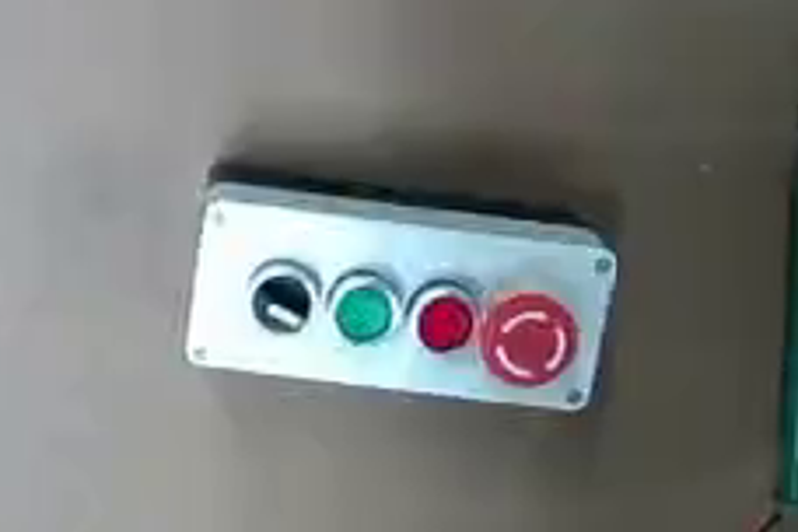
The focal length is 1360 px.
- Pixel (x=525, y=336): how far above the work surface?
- It's 8.7 cm up.
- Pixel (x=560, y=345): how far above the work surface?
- It's 8.7 cm up.
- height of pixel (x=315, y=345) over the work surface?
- Its height is 7.3 cm.
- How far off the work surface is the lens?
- The camera is at 60.0 cm.
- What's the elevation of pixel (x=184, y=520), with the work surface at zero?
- Its height is 0.0 cm.
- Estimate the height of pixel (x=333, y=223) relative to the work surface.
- Its height is 6.4 cm.
